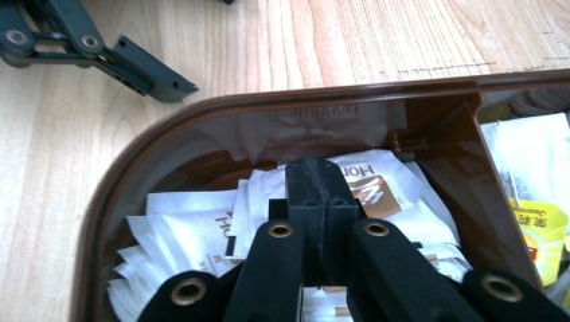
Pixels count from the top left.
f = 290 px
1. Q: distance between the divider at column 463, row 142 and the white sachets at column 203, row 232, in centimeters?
10.1
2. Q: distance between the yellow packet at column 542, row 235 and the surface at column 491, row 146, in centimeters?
3.6
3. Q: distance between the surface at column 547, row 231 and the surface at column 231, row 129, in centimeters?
11.8
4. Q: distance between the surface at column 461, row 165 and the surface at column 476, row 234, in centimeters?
2.6
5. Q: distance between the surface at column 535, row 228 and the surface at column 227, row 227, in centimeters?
11.1
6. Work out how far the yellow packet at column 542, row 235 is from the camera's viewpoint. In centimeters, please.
10.4
